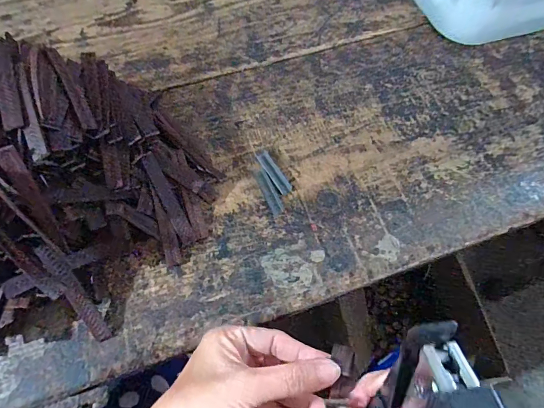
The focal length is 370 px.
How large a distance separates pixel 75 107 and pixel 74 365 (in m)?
0.212

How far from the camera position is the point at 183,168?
365 mm

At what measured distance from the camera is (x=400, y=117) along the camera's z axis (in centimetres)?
41.2

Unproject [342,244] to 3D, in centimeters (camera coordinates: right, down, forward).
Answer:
(6.6, 3.8, 34.7)

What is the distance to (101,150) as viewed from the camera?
31.8 centimetres

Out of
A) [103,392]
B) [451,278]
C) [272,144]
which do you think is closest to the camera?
[103,392]

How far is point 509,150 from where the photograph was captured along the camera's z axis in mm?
396

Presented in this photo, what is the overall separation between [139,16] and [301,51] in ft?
0.706

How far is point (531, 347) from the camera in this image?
1.039 meters

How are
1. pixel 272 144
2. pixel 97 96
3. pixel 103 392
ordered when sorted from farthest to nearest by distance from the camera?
pixel 272 144, pixel 97 96, pixel 103 392

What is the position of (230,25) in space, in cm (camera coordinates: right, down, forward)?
(-5.3, -22.7, 47.3)

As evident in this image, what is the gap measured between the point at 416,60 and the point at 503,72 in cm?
10.3

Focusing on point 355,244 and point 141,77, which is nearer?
point 355,244

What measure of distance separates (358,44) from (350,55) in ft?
0.076

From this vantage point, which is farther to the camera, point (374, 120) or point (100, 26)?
point (100, 26)

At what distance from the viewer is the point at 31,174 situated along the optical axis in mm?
277

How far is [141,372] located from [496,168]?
1.286 feet

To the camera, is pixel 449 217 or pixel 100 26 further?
pixel 100 26

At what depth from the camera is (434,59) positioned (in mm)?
456

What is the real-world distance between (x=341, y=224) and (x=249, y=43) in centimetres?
26.2

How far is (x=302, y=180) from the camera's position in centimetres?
37.4

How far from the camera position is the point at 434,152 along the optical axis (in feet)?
1.294

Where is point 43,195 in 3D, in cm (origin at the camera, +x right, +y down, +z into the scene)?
(-17.7, -0.7, 28.7)
